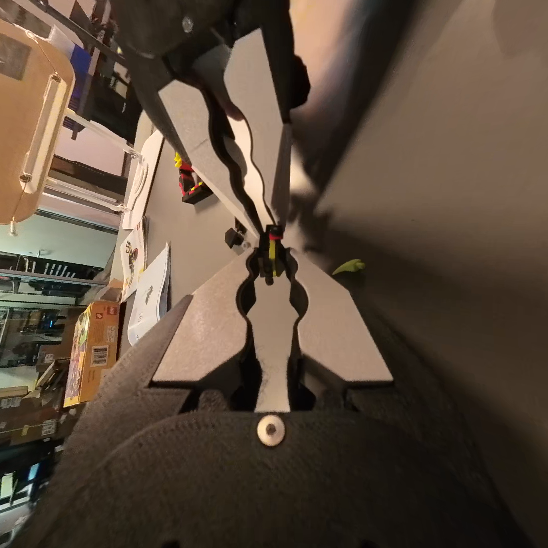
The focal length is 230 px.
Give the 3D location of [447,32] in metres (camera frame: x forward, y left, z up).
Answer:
(0.122, -0.092, 0.128)

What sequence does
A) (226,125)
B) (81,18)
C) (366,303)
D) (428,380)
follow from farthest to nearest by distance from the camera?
(81,18)
(226,125)
(366,303)
(428,380)

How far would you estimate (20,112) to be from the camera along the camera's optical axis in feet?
1.260

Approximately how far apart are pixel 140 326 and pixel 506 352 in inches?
13.92

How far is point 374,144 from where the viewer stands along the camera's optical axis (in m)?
0.139

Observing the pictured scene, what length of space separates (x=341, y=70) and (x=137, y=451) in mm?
236

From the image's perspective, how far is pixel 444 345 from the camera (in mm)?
98

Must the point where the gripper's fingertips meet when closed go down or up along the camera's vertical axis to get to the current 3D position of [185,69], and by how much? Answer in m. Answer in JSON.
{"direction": "up", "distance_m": 0.099}

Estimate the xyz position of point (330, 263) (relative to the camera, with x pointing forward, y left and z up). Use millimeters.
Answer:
(144, -35, 7)

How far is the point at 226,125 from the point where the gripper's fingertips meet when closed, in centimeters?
9.1

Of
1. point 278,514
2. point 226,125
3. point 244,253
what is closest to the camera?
point 278,514

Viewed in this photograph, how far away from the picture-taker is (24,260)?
3.735 meters

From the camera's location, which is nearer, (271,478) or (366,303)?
(271,478)

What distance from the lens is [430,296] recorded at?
0.105m

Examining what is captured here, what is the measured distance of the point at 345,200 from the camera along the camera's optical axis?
0.145 m

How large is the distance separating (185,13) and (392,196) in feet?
0.448

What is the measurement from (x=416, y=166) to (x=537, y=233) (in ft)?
0.191

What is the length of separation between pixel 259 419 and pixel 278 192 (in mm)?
123

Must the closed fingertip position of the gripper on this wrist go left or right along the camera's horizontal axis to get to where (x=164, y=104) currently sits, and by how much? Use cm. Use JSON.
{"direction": "left", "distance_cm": 6.4}

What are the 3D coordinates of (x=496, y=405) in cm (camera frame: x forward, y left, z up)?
(8.4, -8.1, -4.8)

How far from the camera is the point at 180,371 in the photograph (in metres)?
0.066

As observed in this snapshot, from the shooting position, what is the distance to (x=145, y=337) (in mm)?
76

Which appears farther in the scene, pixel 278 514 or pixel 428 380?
pixel 428 380

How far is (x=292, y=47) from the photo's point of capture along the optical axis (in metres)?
0.111

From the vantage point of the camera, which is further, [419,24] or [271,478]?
[419,24]

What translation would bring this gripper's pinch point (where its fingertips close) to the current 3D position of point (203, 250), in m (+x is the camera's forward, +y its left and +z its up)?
(0.108, 0.080, 0.011)

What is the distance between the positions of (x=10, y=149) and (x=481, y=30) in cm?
59.5
